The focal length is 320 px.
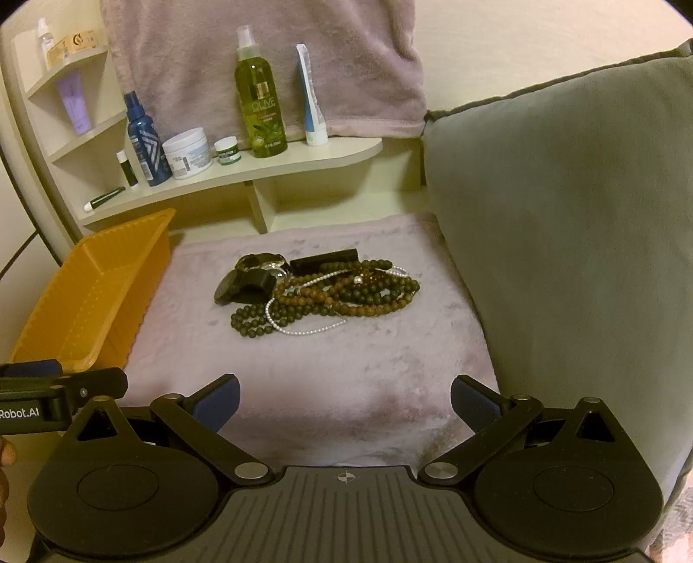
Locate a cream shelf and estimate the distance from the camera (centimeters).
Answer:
[241, 173], 35.7 centimeters

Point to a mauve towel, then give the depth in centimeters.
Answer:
(280, 32), 28.8 centimeters

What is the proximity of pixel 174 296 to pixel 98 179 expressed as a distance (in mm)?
315

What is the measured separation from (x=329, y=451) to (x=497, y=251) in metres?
0.20

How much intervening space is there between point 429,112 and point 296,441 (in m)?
0.40

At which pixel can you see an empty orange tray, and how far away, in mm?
(86, 294), 385 mm

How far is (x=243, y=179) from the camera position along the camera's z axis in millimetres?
363

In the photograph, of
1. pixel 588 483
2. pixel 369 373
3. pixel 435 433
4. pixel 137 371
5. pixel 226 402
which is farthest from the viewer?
pixel 137 371

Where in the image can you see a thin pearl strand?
[302, 329]

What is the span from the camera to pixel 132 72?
0.30 m

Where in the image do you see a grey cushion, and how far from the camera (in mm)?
[563, 242], 178 mm

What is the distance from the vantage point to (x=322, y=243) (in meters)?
0.38

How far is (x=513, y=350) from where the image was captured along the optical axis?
0.23 m

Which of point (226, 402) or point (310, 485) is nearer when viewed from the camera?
point (310, 485)

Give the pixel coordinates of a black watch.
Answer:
(230,288)

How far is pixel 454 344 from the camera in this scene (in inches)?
10.23

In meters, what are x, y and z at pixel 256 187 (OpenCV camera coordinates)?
(-0.107, -0.138, 0.381)

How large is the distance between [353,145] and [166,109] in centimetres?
27.2

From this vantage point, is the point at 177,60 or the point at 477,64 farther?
the point at 477,64

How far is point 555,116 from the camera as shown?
0.548ft

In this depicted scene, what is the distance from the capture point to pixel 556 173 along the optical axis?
17.3 centimetres

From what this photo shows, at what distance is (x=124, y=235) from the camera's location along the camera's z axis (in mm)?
394

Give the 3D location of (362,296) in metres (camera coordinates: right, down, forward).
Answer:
(0.019, -0.001, 0.295)
